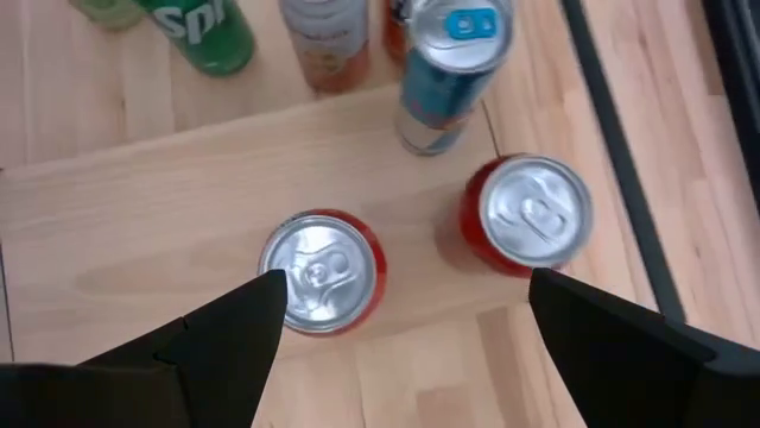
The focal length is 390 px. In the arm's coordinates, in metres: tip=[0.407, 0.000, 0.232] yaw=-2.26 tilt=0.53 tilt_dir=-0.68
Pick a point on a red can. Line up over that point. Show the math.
Red can: at (321, 272)
Going straight down, the gripper lands at: (393, 280)
Error right in the image ~ -0.038 m
Error up in the image ~ 0.004 m
Image right, in the arm's axes = (cos(yaw), sin(yaw)) = (cos(-2.26), sin(-2.26)) = (-0.636, -0.772)
Image up, in the arm's axes = (-sin(yaw), cos(yaw)) = (0.772, -0.636)
Move = error right * image right + error up * image up = -0.038 * (-0.636, -0.772) + 0.004 * (0.772, -0.636) = (0.027, 0.027) m
Goal = tip + move = (0.407, 0.000) + (0.027, 0.027) = (0.434, 0.027) m
Length of the move = sqrt(0.027**2 + 0.027**2) = 0.038 m
Lined up to begin with (within 0.02 m)? 0.038 >= 0.02, so no
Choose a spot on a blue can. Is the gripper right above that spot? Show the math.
Blue can: at (457, 60)
Going straight down, the gripper lands at: (393, 280)
Error right in the image ~ 0.028 m
Error up in the image ~ 0.105 m
Image right, in the arm's axes = (cos(yaw), sin(yaw)) = (cos(-2.26), sin(-2.26)) = (-0.636, -0.772)
Image up, in the arm's axes = (-sin(yaw), cos(yaw)) = (0.772, -0.636)
Move = error right * image right + error up * image up = 0.028 * (-0.636, -0.772) + 0.105 * (0.772, -0.636) = (0.063, -0.088) m
Goal = tip + move = (0.407, 0.000) + (0.063, -0.088) = (0.470, -0.088) m
Length of the move = sqrt(0.063**2 + (-0.088)**2) = 0.108 m
Lined up (within 0.02 m)? 0.108 >= 0.02, so no
